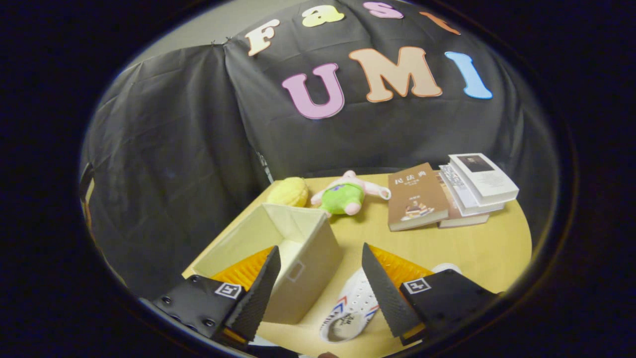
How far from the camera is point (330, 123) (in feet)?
2.453

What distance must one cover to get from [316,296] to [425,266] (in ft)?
0.814

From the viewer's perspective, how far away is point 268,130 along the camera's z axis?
860 millimetres

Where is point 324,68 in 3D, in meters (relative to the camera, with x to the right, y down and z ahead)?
(0.014, -0.636, 0.586)

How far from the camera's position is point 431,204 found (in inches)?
13.58

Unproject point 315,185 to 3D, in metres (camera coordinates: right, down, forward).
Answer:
(-0.030, -0.001, 0.758)

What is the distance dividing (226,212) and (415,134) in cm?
104.0

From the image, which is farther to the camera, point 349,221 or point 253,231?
point 349,221

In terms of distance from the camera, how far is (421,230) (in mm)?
355

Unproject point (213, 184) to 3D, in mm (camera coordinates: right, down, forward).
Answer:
(-554, -7, 705)

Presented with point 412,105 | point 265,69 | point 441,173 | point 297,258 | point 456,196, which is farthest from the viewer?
point 265,69

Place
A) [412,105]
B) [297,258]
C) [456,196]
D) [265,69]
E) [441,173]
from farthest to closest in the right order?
[265,69]
[412,105]
[441,173]
[456,196]
[297,258]

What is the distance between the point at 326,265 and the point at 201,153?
78.8cm

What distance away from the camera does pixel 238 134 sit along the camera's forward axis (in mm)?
837

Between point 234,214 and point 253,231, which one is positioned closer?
point 253,231

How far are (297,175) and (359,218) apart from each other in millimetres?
600

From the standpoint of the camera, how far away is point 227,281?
73mm

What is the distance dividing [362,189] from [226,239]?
1.292ft

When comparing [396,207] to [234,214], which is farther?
[234,214]

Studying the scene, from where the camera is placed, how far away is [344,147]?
2.622ft

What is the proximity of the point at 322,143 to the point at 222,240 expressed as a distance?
0.695 metres

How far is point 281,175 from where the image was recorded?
1.016 metres

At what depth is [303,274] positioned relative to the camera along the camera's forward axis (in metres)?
0.236
